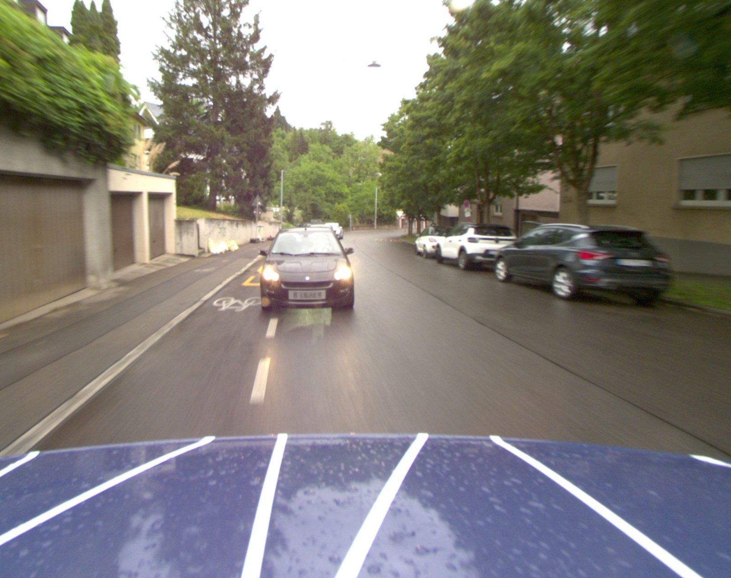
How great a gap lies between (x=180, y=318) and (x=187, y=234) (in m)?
8.97

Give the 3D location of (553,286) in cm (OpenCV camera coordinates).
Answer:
(372, -13, 963)

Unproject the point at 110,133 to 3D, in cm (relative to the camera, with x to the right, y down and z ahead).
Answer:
(-486, -289, 677)

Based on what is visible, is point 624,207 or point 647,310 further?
point 624,207

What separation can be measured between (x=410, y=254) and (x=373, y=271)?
9.21m

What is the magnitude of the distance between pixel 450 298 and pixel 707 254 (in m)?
9.49

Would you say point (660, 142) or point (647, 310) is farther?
point (660, 142)

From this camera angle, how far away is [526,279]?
35.1ft

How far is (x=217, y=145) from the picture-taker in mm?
28814

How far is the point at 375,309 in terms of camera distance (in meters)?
8.14

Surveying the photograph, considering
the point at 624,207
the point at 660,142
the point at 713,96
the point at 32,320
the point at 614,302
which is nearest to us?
the point at 32,320

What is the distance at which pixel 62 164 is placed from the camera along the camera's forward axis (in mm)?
6261

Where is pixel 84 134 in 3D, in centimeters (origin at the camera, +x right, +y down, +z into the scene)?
(-509, -274, 636)

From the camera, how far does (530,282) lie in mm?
10536

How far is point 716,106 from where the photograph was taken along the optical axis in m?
9.07

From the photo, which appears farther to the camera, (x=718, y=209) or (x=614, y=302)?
(x=718, y=209)

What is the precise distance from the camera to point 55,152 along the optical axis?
5855 millimetres

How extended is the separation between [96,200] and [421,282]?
835cm

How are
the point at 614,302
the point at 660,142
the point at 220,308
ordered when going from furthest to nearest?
the point at 660,142
the point at 614,302
the point at 220,308

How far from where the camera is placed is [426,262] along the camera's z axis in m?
18.0

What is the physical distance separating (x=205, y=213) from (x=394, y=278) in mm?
16820

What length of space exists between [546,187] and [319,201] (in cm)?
5241

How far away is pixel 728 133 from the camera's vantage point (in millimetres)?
13241
